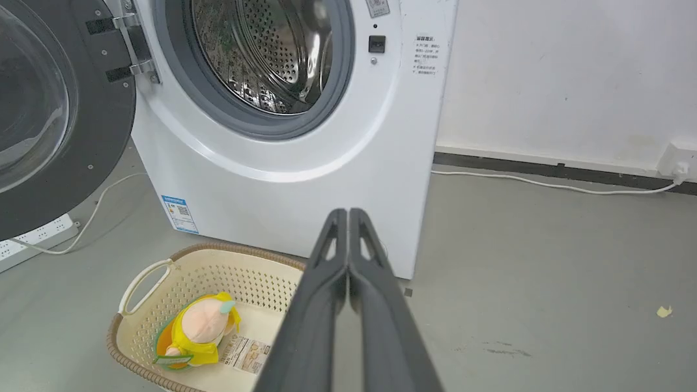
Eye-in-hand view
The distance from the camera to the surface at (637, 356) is 55.9 cm.
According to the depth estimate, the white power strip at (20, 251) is 76.8 cm from the camera.
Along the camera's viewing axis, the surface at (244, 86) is 72.8 cm out.
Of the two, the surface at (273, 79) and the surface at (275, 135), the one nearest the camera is the surface at (275, 135).
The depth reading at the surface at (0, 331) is 61.2 cm.
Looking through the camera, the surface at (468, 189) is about 98.9 cm away.
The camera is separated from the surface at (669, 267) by 71.6 cm.
